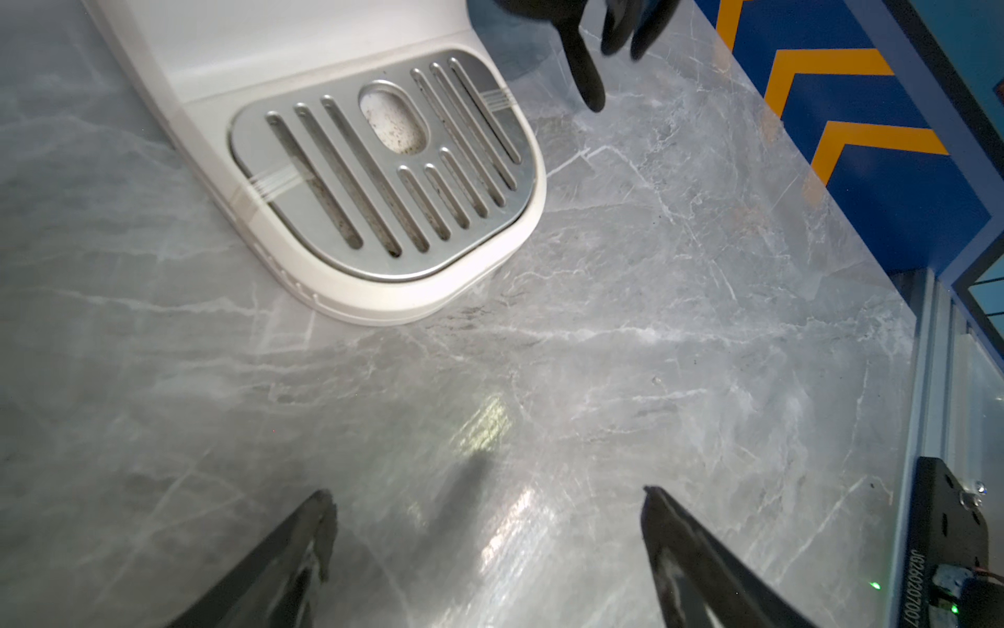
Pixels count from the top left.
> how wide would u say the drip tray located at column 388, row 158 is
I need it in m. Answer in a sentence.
To grasp the drip tray located at column 388, row 158, the gripper must open about 0.099 m.
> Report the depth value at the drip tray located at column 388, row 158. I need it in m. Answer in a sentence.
Measured from the camera, the drip tray located at column 388, row 158 is 0.123 m away.
